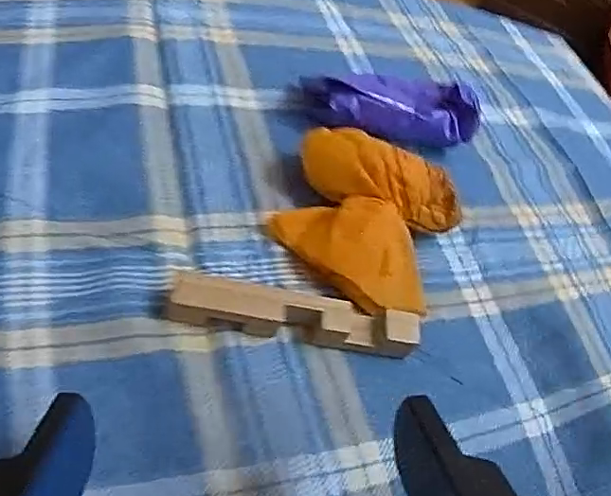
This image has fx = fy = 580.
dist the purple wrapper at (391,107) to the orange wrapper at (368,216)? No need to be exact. Around 64 mm
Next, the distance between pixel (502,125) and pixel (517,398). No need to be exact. Around 155 mm
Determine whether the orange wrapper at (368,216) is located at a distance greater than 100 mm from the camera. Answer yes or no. Yes
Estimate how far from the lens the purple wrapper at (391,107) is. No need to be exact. Around 228 mm
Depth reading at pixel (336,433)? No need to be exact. Around 156 mm
